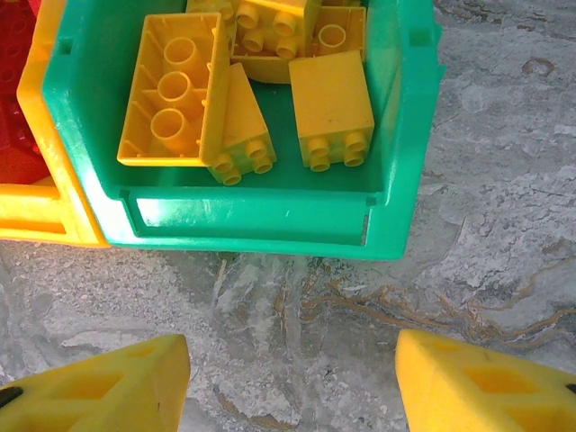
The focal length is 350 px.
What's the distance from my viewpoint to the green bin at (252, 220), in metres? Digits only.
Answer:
0.134
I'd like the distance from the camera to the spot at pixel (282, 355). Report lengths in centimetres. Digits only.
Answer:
15.7
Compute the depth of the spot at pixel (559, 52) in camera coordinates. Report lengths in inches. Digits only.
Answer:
6.9
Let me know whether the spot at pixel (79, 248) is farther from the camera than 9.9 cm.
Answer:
Yep
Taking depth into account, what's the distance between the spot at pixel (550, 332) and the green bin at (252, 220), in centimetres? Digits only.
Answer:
13.1
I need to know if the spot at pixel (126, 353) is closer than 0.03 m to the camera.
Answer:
Nope
